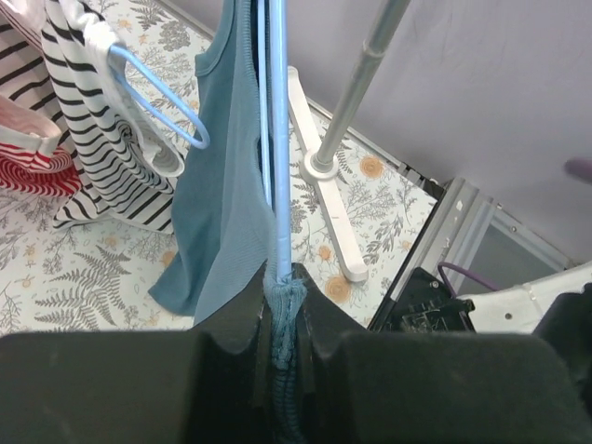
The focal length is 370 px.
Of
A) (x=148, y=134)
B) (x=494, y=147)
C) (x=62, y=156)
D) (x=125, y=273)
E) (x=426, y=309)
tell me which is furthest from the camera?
(x=494, y=147)

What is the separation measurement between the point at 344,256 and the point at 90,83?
398 mm

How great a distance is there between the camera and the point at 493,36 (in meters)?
0.425

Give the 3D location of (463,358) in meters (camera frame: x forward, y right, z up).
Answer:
(0.033, 0.015, -0.012)

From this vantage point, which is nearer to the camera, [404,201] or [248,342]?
[248,342]

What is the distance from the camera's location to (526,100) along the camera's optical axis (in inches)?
18.29

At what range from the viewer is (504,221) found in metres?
0.634

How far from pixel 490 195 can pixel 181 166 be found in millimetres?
538

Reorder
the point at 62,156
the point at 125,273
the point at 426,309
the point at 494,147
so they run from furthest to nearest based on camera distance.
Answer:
the point at 494,147, the point at 125,273, the point at 426,309, the point at 62,156

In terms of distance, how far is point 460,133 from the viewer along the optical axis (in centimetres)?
56.0

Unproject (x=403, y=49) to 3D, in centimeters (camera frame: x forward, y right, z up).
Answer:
(49.8, 14.6, 23.4)

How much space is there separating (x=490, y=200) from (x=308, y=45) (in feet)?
1.330

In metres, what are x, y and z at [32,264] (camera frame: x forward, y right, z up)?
(0.452, -0.336, -0.055)

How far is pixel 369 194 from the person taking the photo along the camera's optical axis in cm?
59.4

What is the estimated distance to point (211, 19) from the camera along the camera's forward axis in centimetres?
64.6

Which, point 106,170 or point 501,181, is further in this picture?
point 501,181

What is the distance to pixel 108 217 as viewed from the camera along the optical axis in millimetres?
489

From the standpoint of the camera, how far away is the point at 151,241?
49.4 centimetres

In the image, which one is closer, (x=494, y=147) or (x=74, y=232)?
(x=74, y=232)

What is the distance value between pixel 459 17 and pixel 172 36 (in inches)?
17.71

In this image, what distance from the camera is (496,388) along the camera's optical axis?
31 mm

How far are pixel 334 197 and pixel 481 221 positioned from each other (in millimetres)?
269

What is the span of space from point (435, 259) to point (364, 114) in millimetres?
270
